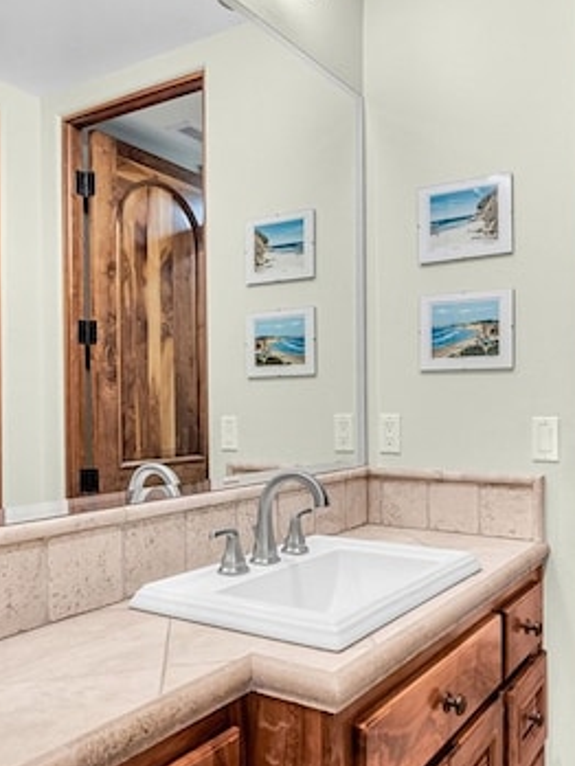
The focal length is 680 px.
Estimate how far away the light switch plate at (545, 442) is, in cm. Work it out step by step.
Edges: (545, 416), (546, 463)
Real size ≈ 11.9 cm
Size in the image = sqrt((546 - 545)^2 + (463 - 416)^2) = 47 px
Depth = focal length * real size / size in the image = 680 * 11.9 / 47 = 172.2 cm
